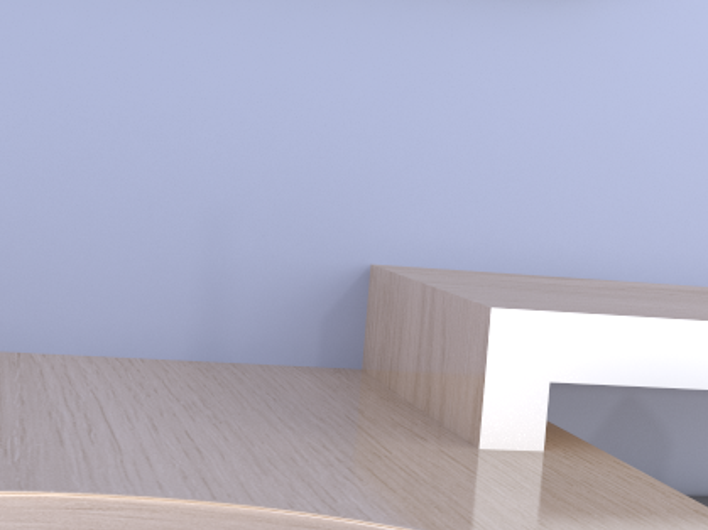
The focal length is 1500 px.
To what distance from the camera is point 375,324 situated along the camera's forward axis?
1682 millimetres

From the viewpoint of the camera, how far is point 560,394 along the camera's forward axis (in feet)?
5.87

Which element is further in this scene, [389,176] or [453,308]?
[389,176]

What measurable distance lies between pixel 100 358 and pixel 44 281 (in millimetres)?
104

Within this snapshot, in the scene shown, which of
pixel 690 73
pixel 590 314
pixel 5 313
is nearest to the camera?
pixel 590 314

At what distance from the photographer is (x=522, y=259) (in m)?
1.76

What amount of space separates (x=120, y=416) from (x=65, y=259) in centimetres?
38

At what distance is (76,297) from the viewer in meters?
1.66

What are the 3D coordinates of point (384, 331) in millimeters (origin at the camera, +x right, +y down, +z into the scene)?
(34, 73, 1642)

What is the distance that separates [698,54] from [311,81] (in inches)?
18.8

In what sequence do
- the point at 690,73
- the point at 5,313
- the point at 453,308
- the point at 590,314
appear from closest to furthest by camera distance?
the point at 590,314, the point at 453,308, the point at 5,313, the point at 690,73

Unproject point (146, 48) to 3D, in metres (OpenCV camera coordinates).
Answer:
(-0.23, -0.24, 1.65)

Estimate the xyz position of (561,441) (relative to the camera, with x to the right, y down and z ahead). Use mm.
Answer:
(189, 160, 1357)

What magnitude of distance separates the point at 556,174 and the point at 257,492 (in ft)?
2.68

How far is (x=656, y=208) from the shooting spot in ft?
5.90

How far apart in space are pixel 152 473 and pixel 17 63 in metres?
0.68

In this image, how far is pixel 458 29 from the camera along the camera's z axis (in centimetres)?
173

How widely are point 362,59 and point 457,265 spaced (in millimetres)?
264

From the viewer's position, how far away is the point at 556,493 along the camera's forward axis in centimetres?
113

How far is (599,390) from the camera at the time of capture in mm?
1800

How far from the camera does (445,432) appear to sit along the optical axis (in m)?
1.35

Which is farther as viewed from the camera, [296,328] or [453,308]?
[296,328]

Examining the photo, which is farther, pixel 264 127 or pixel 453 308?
pixel 264 127
